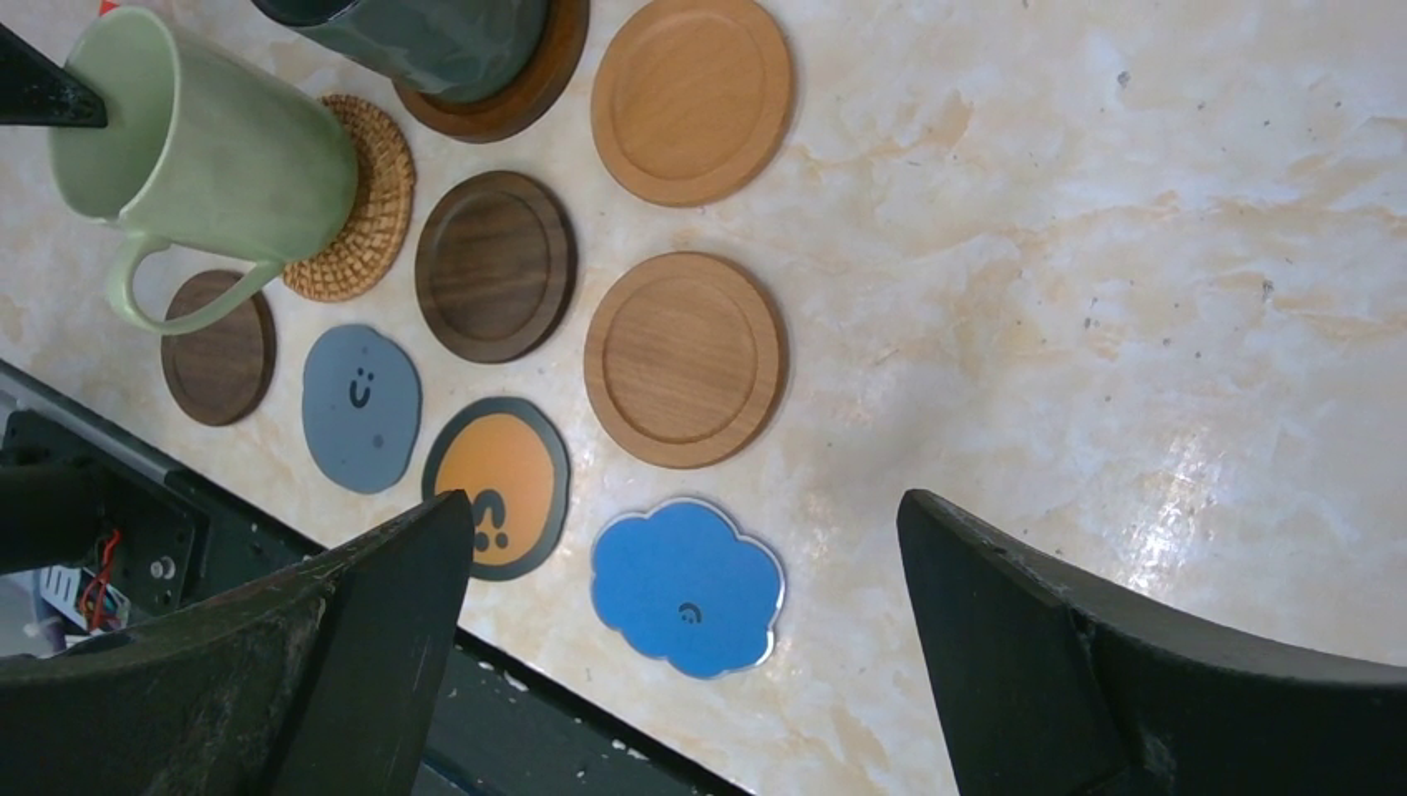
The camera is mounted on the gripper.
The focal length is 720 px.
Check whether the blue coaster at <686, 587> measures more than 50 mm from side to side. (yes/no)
yes
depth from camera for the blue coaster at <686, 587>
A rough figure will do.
~305 mm
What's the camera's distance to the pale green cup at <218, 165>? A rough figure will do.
~288 mm
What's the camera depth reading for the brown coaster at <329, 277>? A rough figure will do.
~373 mm
